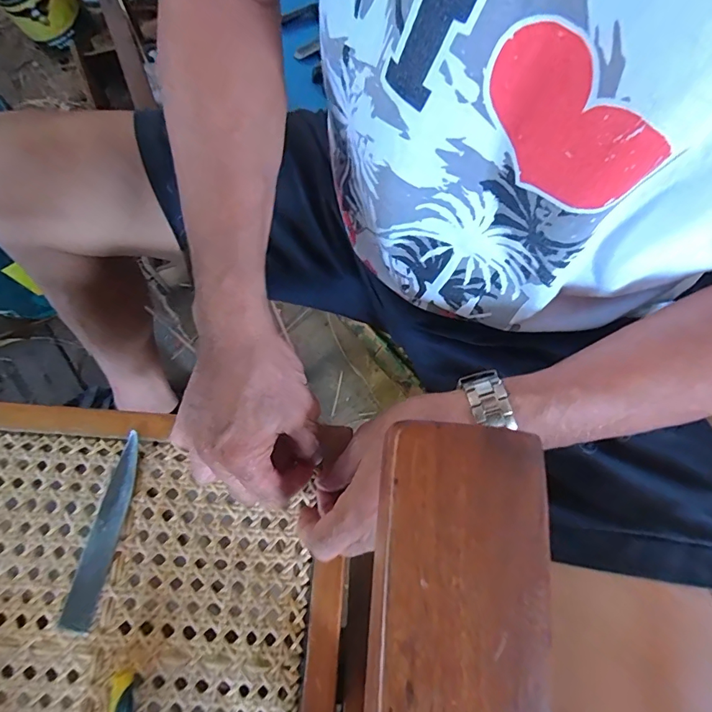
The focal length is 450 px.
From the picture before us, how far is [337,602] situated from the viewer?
0.327 m

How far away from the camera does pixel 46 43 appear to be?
3.661 ft

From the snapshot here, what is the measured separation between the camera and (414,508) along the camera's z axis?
0.319 feet

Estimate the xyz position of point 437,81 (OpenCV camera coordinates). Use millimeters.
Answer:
(37, -125, 204)

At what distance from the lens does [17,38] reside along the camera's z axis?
3.834ft

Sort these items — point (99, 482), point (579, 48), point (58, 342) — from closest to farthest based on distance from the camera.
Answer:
point (579, 48) < point (99, 482) < point (58, 342)

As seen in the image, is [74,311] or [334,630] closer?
[334,630]

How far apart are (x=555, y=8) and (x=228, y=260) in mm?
200

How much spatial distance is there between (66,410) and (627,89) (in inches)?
16.88

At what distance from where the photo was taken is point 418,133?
229 millimetres

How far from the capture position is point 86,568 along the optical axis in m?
0.333

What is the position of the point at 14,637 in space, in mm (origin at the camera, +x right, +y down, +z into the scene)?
(-243, 200, 318)

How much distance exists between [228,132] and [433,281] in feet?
0.537

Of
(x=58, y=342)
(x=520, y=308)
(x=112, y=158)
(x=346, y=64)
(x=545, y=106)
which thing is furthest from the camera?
(x=58, y=342)

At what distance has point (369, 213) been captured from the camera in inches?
12.23

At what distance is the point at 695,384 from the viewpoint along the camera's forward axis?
0.851 ft

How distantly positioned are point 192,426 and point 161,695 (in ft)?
0.618

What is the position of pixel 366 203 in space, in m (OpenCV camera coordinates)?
(0.007, -0.106, 0.309)

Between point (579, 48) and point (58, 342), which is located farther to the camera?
point (58, 342)

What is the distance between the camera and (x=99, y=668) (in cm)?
31.4

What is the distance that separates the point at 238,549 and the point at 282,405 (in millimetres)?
133

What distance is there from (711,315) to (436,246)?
16.9 cm

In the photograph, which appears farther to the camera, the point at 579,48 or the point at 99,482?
the point at 99,482
